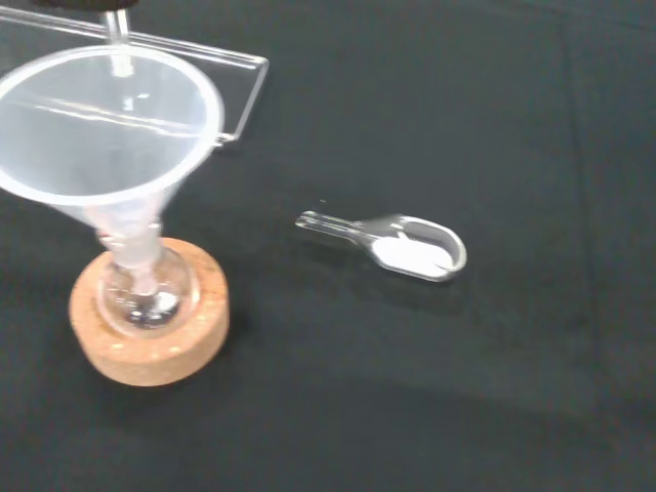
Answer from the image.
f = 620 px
between the surface at [95, 274] and the surface at [395, 247] which is further from camera
[A] the surface at [395, 247]
[B] the surface at [95, 274]
Answer: [A] the surface at [395, 247]
what is distance of the surface at [258, 420] to the camera
[A] 46.8 cm
[B] 16.0 cm
[C] 22.9 cm
[D] 32.8 cm
Answer: [D] 32.8 cm
Tell me how far into the scene the surface at [439, 31] sits, measured from the camera.
[A] 54.8 cm
[B] 30.1 cm
Answer: [A] 54.8 cm
what is distance of the surface at [219, 77] to the camera
[A] 48.1 cm
[B] 23.0 cm
Answer: [A] 48.1 cm
